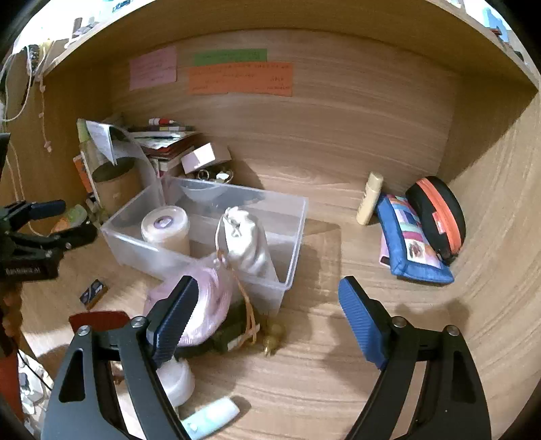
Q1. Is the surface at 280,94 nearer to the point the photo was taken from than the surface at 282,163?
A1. yes

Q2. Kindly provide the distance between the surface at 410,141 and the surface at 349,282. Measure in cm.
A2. 35.1 centimetres

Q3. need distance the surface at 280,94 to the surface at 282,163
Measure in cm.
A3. 13.6 centimetres

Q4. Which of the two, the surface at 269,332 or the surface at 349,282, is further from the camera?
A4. the surface at 269,332

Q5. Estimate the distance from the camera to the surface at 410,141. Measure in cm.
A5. 29.8 centimetres

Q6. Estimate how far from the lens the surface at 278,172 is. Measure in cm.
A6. 40.9 centimetres

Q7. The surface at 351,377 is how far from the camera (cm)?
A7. 16.4 centimetres

